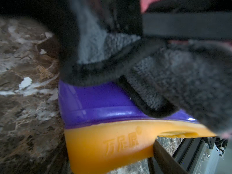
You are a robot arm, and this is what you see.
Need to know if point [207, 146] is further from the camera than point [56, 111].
yes
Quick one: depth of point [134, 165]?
approximately 142mm
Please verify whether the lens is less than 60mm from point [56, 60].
no
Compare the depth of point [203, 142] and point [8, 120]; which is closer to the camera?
point [8, 120]
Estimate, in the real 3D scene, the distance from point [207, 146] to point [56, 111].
approximately 397mm
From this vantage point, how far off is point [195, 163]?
approximately 241mm
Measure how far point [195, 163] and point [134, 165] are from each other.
approximately 194mm
